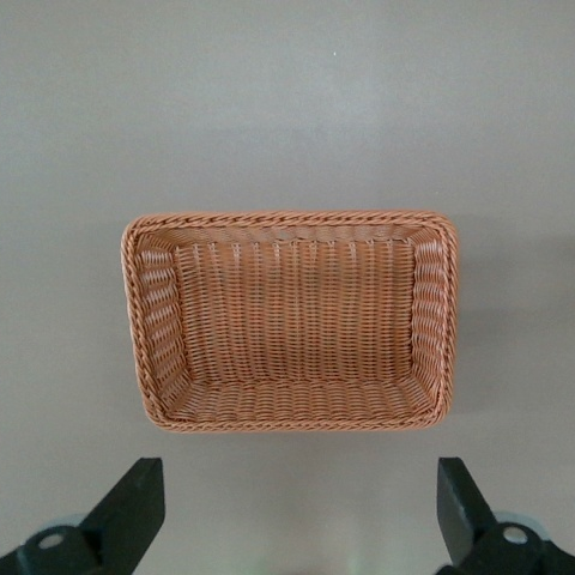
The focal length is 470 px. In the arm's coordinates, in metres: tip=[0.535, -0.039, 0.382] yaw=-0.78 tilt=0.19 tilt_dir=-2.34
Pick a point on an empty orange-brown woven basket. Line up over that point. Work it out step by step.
Empty orange-brown woven basket: pixel (291, 322)
Where the gripper would land: (320, 255)
Offset right in the image ≈ -0.036 m
Offset up in the image ≈ -0.079 m
Image right, in the arm's axes = (cos(yaw), sin(yaw)) = (cos(-0.78), sin(-0.78)) = (0.711, -0.703)
Image up, in the arm's axes = (-sin(yaw), cos(yaw)) = (0.703, 0.711)
Move = offset right · image right + offset up · image up = -0.036 · (0.711, -0.703) + (-0.079) · (0.703, 0.711) = (-0.081, -0.031) m
Target = tip + move = (0.535, -0.039) + (-0.081, -0.031) = (0.454, -0.070) m
Distance to move = √((-0.081)² + (-0.031)²) = 0.087 m
Already lined up (within 0.02 m)? 0.087 ≥ 0.02, so no
